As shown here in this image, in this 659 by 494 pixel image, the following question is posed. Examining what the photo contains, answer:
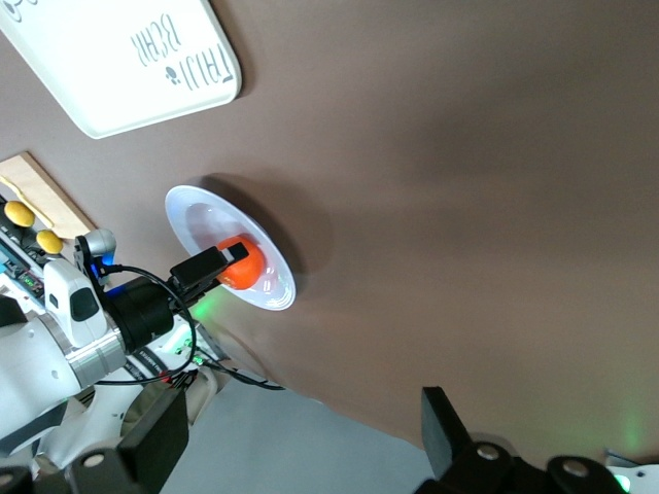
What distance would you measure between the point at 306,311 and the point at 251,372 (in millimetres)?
531

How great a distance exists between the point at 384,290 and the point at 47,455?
861 millimetres

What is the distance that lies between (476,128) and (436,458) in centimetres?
21.5

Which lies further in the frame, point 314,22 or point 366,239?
point 366,239

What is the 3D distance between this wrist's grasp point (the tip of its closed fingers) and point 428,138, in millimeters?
209

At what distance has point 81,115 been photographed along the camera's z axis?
0.564 m

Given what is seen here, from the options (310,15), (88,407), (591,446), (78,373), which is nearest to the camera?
(310,15)

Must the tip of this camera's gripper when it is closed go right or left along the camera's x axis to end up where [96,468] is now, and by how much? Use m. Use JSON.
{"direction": "left", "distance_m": 0.048}

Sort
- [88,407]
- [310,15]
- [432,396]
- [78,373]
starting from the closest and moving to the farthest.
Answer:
1. [432,396]
2. [310,15]
3. [78,373]
4. [88,407]

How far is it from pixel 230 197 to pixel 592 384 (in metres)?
0.444

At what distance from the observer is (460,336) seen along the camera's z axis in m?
0.438

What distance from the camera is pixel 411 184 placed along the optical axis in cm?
33.3

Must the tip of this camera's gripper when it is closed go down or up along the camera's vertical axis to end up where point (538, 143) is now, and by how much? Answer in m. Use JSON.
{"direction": "up", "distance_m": 0.127}

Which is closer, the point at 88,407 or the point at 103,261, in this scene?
the point at 103,261

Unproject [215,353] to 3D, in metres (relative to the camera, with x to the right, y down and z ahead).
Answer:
(-0.310, 0.280, 1.059)

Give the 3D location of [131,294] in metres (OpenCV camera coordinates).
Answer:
(-0.202, 0.047, 0.399)

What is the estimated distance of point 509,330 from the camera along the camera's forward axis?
0.389m

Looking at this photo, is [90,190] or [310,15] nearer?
[310,15]

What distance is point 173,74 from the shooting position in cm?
40.1

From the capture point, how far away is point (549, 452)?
1.648ft

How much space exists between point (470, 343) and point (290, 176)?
265 mm

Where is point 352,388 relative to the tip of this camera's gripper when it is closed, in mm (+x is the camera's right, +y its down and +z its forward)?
(48, 195, 560)

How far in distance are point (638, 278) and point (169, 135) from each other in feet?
1.610

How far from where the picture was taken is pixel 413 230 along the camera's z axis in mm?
368

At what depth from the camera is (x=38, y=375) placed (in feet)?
1.141

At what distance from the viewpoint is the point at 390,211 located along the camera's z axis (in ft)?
1.205

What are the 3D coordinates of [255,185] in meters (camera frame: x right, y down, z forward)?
(-0.087, -0.072, 0.458)
